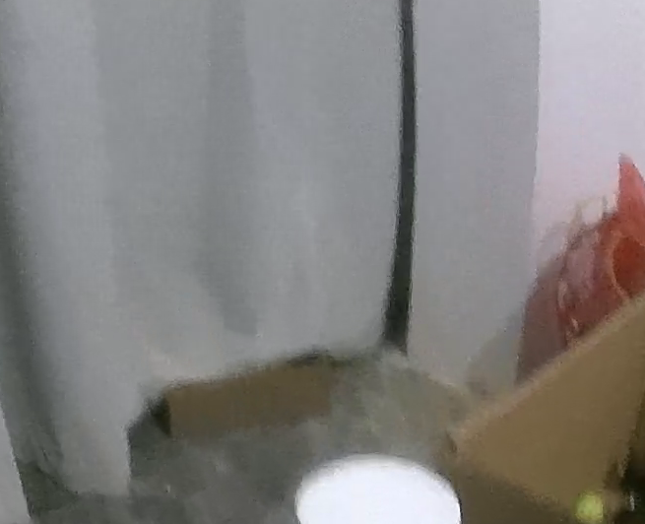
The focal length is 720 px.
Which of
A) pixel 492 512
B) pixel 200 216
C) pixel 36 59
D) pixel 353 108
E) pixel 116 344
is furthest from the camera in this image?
pixel 353 108

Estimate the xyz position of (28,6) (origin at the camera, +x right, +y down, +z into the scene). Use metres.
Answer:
(-0.345, -0.333, 0.829)

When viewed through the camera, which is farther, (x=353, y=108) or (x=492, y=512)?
(x=353, y=108)

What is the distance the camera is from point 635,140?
152.6 cm

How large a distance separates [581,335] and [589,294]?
0.081m

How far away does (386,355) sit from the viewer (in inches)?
61.56

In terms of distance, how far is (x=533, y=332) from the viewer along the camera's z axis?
4.369ft

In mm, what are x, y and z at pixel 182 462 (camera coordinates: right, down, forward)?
(-231, 333, 1181)

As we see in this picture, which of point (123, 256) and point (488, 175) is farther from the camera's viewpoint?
point (488, 175)

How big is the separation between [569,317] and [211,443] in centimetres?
65.3

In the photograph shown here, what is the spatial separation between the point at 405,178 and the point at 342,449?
1.846 feet

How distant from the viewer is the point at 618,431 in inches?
14.58

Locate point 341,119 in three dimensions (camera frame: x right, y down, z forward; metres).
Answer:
(0.040, -0.263, 1.347)

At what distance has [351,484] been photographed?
0.217 m

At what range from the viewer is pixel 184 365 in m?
1.280

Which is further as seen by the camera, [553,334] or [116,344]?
[553,334]

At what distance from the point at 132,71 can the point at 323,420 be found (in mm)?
690

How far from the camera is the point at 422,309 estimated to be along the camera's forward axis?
1514mm

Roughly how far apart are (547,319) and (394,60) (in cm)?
55.6

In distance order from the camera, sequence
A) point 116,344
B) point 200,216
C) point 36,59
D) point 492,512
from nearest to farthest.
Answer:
point 492,512 → point 36,59 → point 116,344 → point 200,216

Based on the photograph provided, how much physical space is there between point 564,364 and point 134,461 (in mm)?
1018

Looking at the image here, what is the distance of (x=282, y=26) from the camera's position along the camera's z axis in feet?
4.009

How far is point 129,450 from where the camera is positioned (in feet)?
3.681
